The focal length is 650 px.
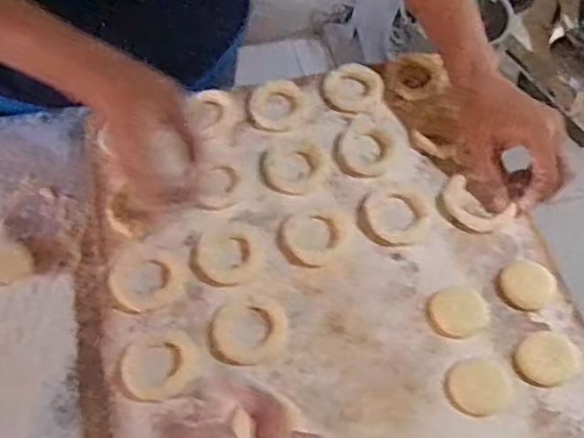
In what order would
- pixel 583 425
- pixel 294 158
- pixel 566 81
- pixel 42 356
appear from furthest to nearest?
pixel 566 81 > pixel 294 158 > pixel 42 356 > pixel 583 425

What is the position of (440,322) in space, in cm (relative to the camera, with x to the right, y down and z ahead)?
(13.4, 9.4, 58.6)

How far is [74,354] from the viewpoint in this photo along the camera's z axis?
1.951ft

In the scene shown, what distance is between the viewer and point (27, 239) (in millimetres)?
653

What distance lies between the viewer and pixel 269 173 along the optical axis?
661mm

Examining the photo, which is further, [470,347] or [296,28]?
[296,28]

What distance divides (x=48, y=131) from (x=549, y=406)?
582mm

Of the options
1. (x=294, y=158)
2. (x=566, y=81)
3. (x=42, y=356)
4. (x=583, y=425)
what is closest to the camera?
(x=583, y=425)

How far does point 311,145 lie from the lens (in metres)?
0.68

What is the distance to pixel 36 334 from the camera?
601mm

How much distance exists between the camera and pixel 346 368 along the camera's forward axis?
564 millimetres

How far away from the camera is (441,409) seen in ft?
1.78

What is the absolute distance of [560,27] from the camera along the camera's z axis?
1.89 metres

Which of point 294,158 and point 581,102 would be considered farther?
point 581,102

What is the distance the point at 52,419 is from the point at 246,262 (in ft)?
0.71

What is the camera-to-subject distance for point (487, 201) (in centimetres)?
64.7

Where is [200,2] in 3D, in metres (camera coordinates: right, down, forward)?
(-0.101, -0.239, 0.714)

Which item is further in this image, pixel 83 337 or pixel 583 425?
pixel 83 337

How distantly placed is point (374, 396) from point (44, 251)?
0.35 m

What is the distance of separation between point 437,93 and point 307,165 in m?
0.18

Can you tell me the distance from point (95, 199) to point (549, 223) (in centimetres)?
160.9

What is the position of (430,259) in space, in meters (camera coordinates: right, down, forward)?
(0.132, 0.039, 0.619)

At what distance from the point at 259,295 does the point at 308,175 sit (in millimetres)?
142
